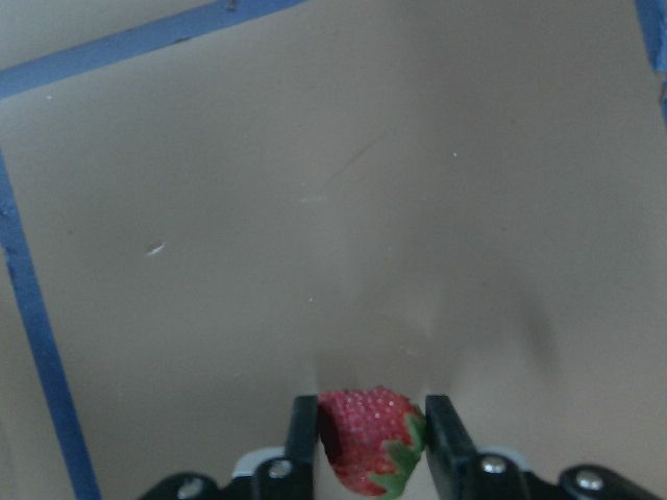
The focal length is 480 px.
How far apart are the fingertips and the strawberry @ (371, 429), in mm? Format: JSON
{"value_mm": 20}
